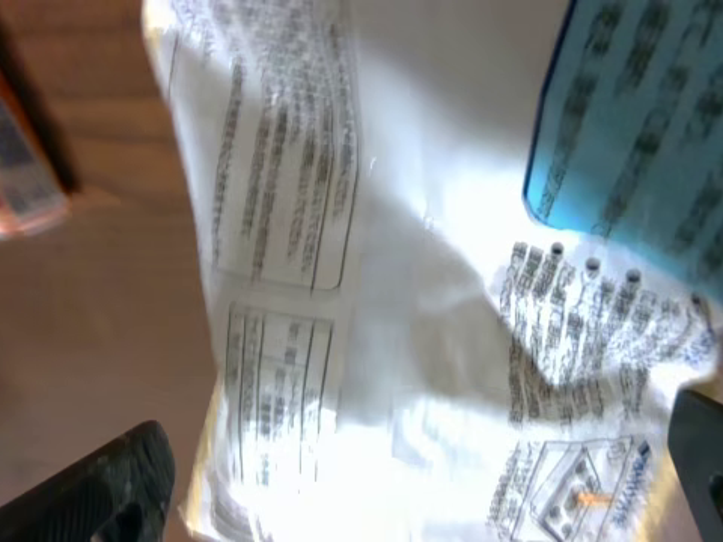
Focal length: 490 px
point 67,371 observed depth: 27.2 cm
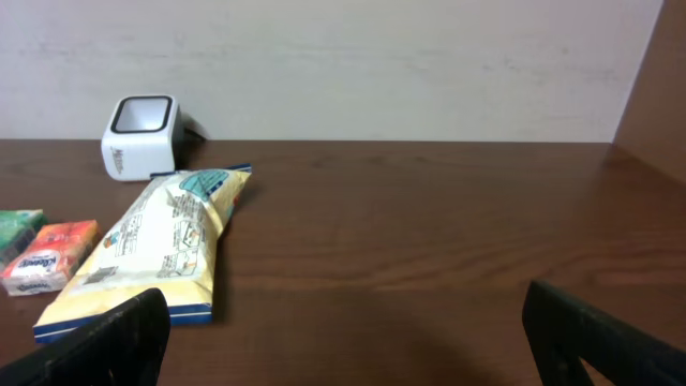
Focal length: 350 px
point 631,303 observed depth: 31.3 cm
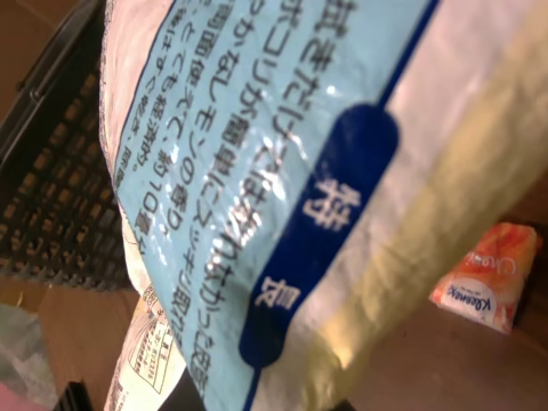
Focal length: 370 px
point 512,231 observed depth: 27.9 cm
